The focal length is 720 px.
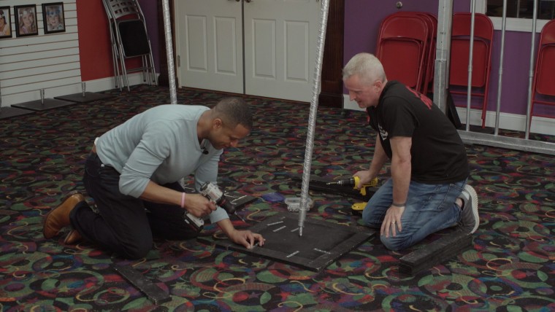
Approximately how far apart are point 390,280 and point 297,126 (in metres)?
3.18

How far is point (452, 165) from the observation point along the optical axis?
373 centimetres

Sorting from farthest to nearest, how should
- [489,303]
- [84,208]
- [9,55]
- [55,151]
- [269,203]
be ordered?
1. [9,55]
2. [55,151]
3. [269,203]
4. [84,208]
5. [489,303]

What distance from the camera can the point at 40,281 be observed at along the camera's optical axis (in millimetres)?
3375

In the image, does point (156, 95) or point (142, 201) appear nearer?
point (142, 201)

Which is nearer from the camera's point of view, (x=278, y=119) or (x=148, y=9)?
(x=278, y=119)

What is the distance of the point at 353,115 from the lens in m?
6.80

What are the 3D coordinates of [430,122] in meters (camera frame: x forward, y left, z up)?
(3.60, -0.77, 0.17)

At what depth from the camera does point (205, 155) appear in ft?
11.4

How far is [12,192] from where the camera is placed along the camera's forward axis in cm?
467

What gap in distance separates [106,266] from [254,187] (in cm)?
145

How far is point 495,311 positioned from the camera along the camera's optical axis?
304cm

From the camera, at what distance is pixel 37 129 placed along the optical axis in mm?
6406

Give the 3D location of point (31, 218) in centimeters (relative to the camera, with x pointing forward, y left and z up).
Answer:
(421, 144, -37)

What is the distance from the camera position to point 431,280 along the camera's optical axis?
334 centimetres

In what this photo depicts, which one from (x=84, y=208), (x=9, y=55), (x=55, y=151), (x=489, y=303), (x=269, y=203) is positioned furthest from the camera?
(x=9, y=55)

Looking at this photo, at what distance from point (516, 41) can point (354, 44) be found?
1.59 meters

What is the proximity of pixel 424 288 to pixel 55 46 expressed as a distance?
5590mm

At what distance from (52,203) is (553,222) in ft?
9.81

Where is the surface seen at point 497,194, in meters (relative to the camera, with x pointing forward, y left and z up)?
(4.55, -1.39, -0.24)

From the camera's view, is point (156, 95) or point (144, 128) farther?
point (156, 95)

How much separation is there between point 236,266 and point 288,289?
1.19ft

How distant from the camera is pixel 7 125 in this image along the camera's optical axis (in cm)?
654
